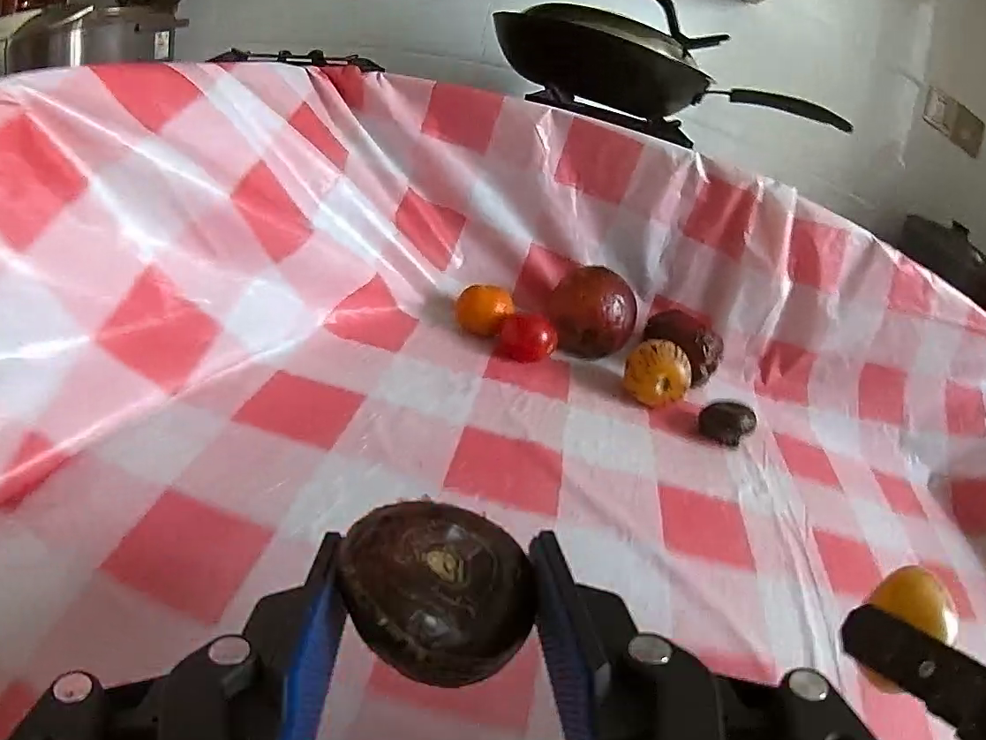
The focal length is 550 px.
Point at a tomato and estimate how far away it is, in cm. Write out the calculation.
Pixel: (527, 337)
Edges: (496, 337), (556, 337)
Span in the image = 556 - 496 = 60 px
Real span ≈ 4.1 cm
Depth = focal length × real span / span in the image = 550 × 4.1 / 60 = 37.6 cm
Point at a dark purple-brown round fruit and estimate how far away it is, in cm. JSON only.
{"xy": [437, 602], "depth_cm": 9.7}
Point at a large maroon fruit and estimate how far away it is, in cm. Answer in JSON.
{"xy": [593, 311], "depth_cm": 37.0}
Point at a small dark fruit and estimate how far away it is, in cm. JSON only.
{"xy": [726, 423], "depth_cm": 32.2}
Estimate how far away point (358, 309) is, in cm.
36.5
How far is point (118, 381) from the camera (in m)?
0.230
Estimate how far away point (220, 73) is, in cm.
27.4
